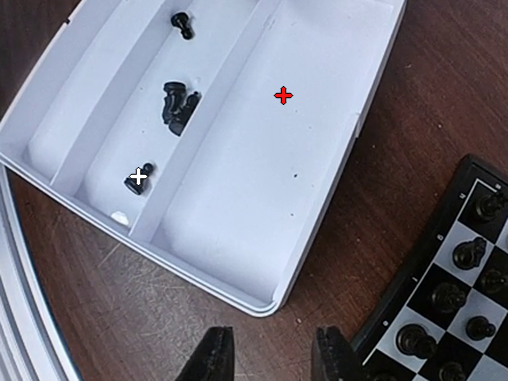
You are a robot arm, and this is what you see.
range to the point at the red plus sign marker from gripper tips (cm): 21.7
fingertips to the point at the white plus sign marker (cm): 21.4
